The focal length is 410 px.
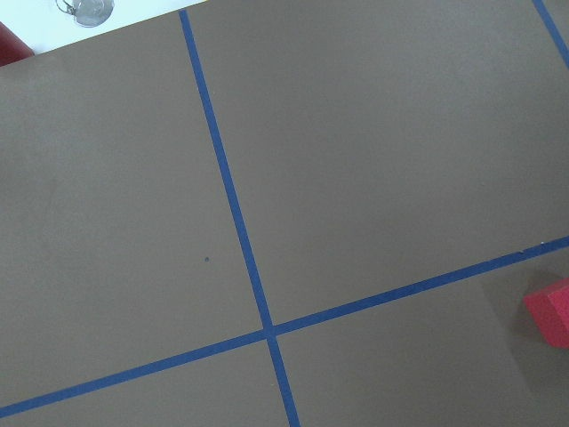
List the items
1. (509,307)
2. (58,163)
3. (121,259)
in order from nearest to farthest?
(509,307)
(121,259)
(58,163)

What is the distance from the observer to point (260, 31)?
0.493 m

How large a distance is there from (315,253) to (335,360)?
0.108 meters

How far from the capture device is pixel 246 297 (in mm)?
429

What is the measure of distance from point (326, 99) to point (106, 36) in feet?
0.934

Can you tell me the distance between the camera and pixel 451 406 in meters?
0.394

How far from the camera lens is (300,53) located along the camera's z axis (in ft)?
1.582

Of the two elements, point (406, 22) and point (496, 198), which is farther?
point (406, 22)

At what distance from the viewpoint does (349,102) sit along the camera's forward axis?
46.5cm

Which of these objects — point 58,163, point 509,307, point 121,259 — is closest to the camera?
point 509,307

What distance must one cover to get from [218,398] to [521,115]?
0.436 m

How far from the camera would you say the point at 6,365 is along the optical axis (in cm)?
43.2

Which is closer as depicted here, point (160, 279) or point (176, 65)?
point (160, 279)

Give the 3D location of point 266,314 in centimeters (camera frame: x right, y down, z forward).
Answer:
(-1.9, 10.2, 42.4)

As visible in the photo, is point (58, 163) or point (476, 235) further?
point (58, 163)

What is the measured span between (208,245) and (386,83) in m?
0.268

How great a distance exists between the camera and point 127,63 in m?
0.498

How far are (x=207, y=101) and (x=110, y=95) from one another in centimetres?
11.8

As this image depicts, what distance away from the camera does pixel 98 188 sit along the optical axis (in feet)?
1.531

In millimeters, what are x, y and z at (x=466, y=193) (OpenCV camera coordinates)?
(191, -23, 434)

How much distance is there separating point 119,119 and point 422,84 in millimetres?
350

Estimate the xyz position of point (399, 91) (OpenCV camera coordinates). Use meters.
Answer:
(0.129, -0.139, 0.463)

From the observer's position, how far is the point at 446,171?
0.440 meters
